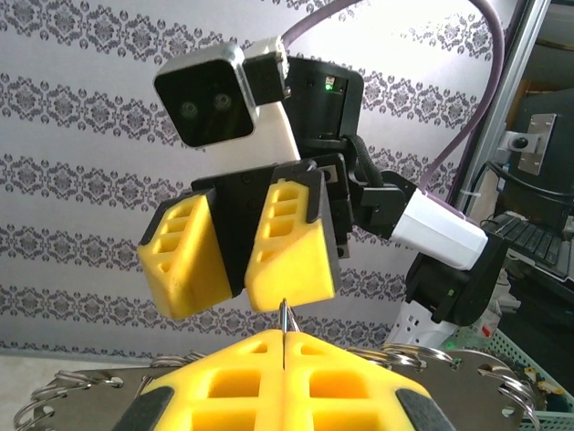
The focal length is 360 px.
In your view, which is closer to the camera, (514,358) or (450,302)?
(450,302)

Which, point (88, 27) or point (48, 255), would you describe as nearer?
point (88, 27)

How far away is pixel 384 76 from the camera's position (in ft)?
2.212

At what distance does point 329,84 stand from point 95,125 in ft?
1.741

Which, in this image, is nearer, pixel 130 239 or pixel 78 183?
pixel 78 183

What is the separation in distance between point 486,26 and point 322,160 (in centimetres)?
67.3

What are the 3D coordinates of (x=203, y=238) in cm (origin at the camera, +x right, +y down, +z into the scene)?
(-3.8, 1.1, 16.2)

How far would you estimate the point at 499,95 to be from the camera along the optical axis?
0.689 m

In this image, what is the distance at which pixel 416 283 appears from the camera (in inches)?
18.63

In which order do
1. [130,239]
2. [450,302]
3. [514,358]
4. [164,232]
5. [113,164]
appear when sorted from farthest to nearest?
[514,358] > [130,239] > [113,164] > [450,302] > [164,232]

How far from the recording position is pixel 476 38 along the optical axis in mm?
679

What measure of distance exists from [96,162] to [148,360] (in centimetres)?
44.9

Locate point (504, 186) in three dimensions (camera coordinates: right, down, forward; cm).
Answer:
(50.8, -6.7, 84.1)

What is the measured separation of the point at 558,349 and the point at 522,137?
9.034ft

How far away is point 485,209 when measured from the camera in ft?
2.644

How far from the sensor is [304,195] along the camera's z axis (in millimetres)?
158

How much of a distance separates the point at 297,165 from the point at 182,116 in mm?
63

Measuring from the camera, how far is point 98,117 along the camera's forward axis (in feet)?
2.047

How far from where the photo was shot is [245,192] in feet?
0.652

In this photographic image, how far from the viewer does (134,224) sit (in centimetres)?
69.7

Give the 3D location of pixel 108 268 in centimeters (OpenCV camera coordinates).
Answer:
(-36.4, 10.9, 71.9)

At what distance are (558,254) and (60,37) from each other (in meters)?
1.019

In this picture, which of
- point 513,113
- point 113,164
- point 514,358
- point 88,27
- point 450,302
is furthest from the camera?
point 514,358
